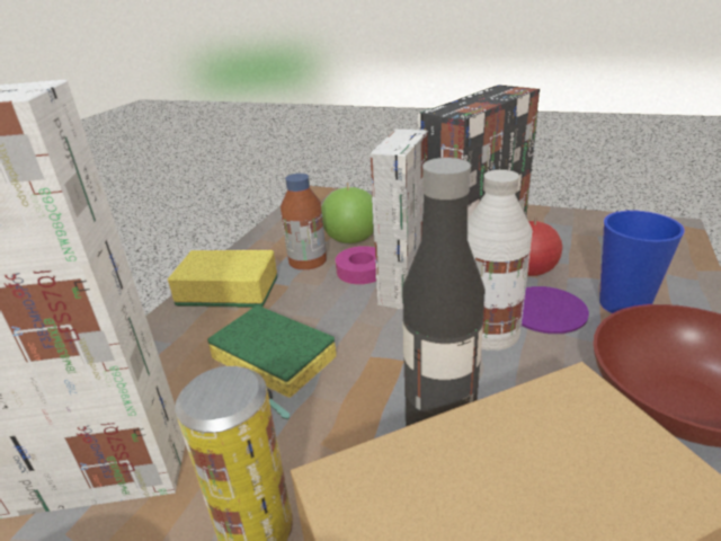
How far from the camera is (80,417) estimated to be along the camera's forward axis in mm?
354

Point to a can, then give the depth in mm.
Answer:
(236,454), 296 mm

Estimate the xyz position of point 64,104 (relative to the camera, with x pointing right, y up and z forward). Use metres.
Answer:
(-0.166, 0.093, 0.291)

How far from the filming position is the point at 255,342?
519mm

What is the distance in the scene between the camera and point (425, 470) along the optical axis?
0.31m

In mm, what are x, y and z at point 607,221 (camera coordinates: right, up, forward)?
(262, 52, 549)

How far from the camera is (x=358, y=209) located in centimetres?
69.9

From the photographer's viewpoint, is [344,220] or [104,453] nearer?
[104,453]

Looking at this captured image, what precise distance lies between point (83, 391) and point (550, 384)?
0.32 m

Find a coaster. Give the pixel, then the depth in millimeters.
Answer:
[553,311], 570 millimeters

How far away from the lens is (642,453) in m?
0.31

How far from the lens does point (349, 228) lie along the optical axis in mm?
703

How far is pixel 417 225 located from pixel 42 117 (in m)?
0.39

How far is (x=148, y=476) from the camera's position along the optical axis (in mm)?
390

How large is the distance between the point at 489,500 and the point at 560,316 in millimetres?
319

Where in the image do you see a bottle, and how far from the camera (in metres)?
(443, 300), 0.351 metres

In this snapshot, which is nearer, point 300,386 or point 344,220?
point 300,386

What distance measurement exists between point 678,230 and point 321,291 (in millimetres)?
394

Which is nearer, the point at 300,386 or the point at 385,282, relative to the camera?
the point at 300,386

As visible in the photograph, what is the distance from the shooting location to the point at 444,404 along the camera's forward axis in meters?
0.40
